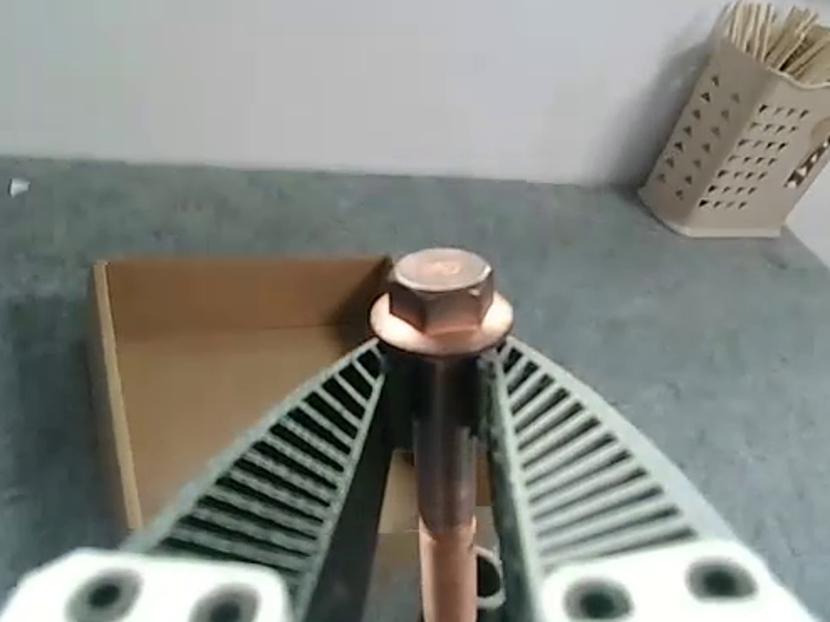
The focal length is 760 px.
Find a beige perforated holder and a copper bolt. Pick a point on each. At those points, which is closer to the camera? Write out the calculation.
Beige perforated holder: pixel (757, 138), depth: about 63.2 cm
Copper bolt: pixel (443, 297), depth: about 11.8 cm
Compare the depths: 11.8 < 63.2
Answer: copper bolt
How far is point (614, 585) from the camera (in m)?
0.075
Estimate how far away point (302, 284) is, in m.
0.390
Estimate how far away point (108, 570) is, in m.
0.076
